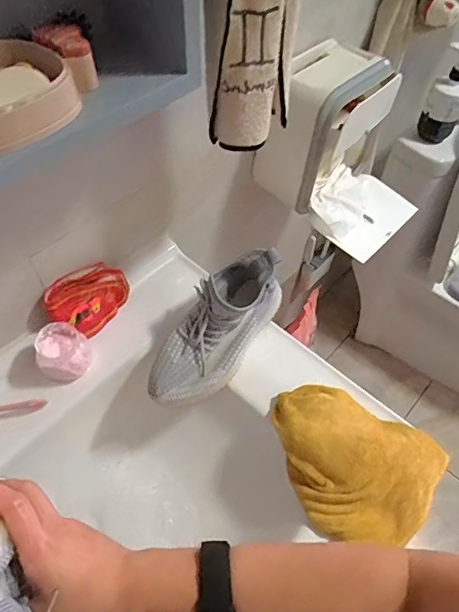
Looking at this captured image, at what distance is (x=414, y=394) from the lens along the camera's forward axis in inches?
58.52

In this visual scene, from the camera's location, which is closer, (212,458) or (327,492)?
(327,492)

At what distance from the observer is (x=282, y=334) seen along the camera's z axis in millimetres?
639

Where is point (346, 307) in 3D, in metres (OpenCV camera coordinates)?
(0.393, 0.006, 1.504)

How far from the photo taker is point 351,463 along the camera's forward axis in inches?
19.43

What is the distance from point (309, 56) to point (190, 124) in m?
0.231

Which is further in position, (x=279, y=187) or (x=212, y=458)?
(x=279, y=187)

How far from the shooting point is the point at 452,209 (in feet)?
3.485

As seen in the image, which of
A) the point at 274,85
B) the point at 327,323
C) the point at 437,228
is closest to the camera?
the point at 274,85

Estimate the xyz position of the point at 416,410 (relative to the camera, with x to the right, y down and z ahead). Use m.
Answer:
(0.621, 0.347, 1.490)

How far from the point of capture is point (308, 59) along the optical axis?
0.708m

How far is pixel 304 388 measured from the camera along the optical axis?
1.874ft

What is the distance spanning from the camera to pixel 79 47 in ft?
1.165

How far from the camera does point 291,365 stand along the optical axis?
2.063ft

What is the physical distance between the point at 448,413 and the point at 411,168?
2.732 feet

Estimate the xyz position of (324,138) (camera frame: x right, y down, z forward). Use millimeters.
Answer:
(143, -251, 672)

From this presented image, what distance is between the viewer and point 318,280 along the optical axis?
1336 mm

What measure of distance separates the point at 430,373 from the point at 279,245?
0.658m

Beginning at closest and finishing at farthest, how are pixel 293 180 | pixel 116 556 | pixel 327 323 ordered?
1. pixel 116 556
2. pixel 293 180
3. pixel 327 323

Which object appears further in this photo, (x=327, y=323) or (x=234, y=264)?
(x=327, y=323)

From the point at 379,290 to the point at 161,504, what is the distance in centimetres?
100.6

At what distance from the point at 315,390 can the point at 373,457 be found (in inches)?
4.37

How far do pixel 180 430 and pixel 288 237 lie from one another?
0.766 metres
